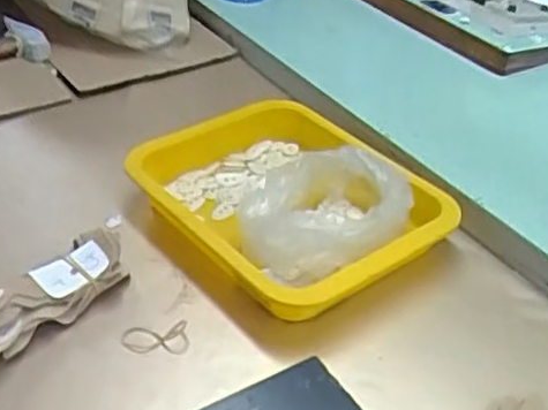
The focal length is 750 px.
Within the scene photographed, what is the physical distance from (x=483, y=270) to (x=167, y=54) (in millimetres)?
456

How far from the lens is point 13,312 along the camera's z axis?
0.53 meters

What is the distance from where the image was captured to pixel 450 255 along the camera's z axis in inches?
23.70

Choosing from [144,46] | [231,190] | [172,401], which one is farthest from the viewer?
[144,46]

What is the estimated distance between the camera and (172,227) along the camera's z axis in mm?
616

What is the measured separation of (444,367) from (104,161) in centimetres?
37.7

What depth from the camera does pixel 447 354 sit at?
0.53m

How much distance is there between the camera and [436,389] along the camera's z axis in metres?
0.51

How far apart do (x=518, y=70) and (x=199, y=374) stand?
1.768 feet

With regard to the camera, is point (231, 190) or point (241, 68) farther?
point (241, 68)

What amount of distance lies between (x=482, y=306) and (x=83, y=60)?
551 millimetres

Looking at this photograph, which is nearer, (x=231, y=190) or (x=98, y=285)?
(x=98, y=285)

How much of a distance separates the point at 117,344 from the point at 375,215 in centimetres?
21.5

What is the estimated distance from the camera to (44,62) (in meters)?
0.87

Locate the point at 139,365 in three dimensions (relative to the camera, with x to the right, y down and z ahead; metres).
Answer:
(-0.094, 0.112, 0.528)

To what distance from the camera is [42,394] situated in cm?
50.7

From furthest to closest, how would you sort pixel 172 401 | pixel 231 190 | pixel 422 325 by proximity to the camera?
pixel 231 190, pixel 422 325, pixel 172 401

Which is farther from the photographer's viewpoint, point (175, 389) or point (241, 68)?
point (241, 68)

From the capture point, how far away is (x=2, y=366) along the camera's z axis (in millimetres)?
527

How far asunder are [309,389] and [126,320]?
0.16m

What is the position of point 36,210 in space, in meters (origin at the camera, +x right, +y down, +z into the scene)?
(-0.213, 0.005, 0.688)

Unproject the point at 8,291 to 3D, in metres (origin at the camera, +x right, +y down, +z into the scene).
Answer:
(-0.186, 0.062, 0.540)

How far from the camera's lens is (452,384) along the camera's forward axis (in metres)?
0.51
